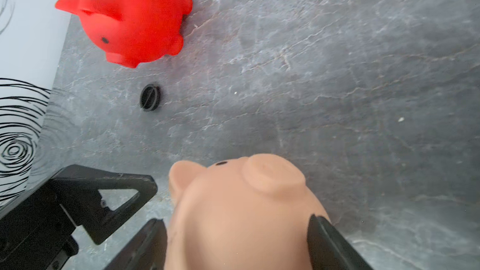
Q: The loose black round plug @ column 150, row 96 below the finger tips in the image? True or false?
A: False.
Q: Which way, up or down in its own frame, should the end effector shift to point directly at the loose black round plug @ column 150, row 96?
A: Down.
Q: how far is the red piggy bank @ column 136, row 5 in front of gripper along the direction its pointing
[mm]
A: Approx. 164 mm.
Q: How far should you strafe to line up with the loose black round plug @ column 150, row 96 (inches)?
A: Left: 4.6 in.
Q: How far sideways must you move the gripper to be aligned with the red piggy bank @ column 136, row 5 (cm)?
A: Left: 10.0 cm.
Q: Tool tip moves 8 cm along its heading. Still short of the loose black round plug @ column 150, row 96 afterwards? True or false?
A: True.
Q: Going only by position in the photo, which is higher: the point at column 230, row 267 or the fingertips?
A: The fingertips.
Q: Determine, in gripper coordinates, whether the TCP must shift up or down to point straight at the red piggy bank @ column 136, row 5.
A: Up.
